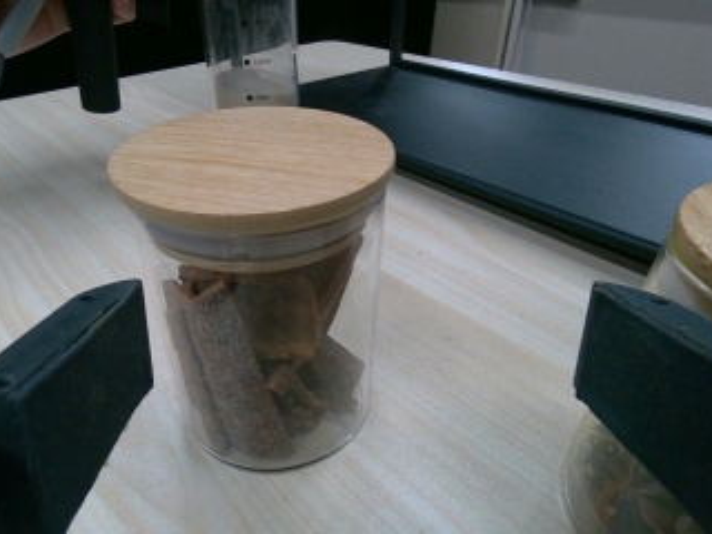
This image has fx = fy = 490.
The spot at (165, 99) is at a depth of 45.3 centimetres.
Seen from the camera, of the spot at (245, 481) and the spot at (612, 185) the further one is the spot at (612, 185).
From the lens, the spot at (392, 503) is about 13.5 centimetres away.
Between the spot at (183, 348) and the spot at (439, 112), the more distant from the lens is the spot at (439, 112).
